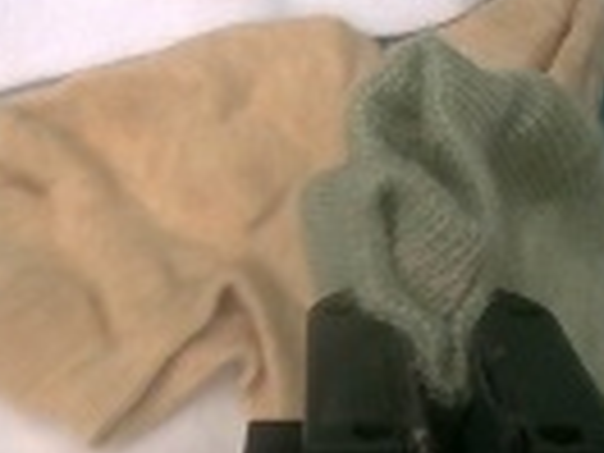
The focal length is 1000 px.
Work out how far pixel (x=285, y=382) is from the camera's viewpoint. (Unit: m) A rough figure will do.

approximately 0.18 m

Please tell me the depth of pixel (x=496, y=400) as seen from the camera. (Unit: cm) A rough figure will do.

approximately 9 cm

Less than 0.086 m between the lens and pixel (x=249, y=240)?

no

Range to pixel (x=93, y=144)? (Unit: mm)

approximately 198 mm

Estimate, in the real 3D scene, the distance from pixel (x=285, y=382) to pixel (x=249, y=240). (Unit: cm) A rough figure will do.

approximately 3 cm

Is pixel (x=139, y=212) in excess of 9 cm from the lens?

yes

